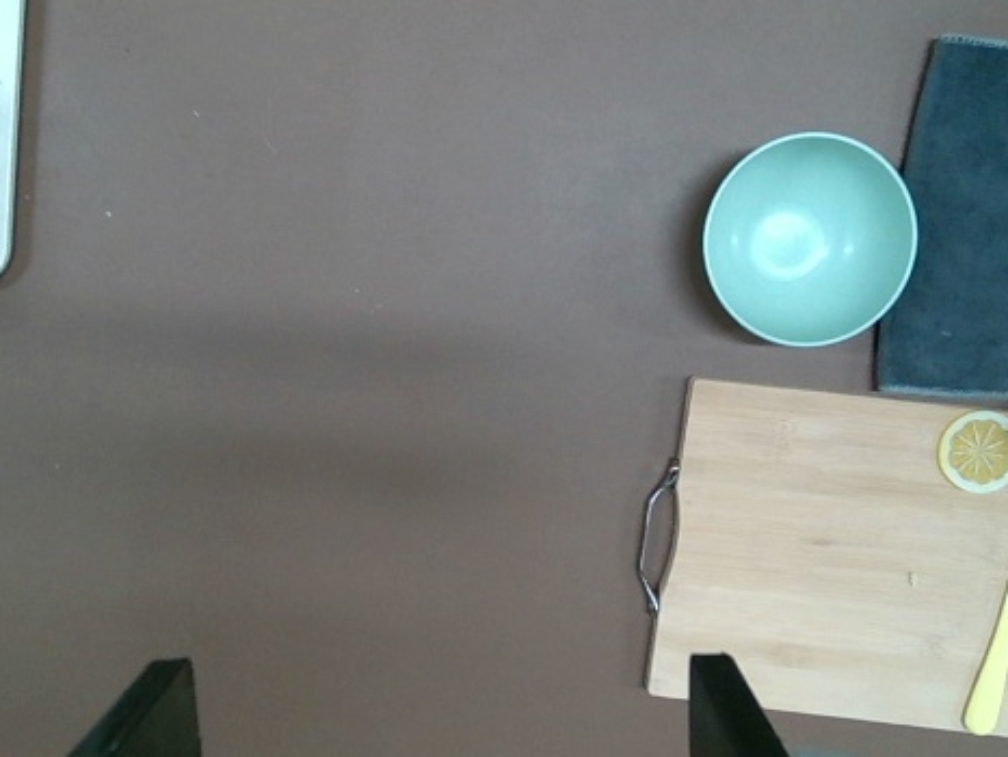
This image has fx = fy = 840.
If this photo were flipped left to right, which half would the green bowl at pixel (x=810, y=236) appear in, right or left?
Left.
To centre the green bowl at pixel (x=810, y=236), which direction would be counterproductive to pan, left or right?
Left.
